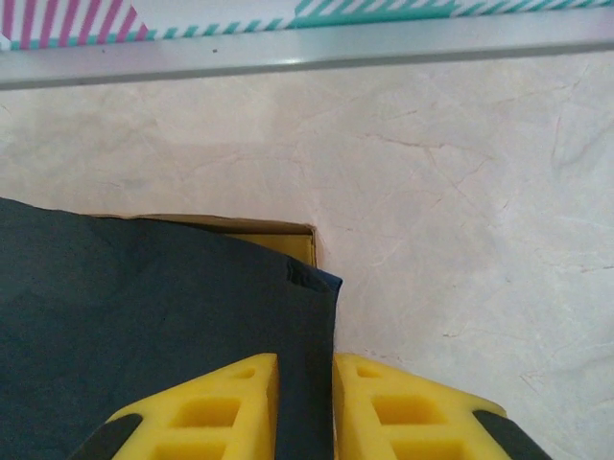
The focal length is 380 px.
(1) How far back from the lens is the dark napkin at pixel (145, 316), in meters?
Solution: The camera sees the dark napkin at pixel (145, 316) at a depth of 0.13 m.
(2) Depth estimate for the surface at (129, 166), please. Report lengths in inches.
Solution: Along the camera's viewing axis, the surface at (129, 166) is 8 in out.
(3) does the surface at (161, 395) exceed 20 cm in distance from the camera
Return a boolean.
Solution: false
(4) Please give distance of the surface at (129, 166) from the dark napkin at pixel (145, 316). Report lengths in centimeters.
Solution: Straight-line distance, the surface at (129, 166) to the dark napkin at pixel (145, 316): 10 cm.
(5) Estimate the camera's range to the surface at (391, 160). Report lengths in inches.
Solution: From the viewpoint of this photo, the surface at (391, 160) is 7 in away.
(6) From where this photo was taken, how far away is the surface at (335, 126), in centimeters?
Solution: The range from the camera to the surface at (335, 126) is 19 cm.
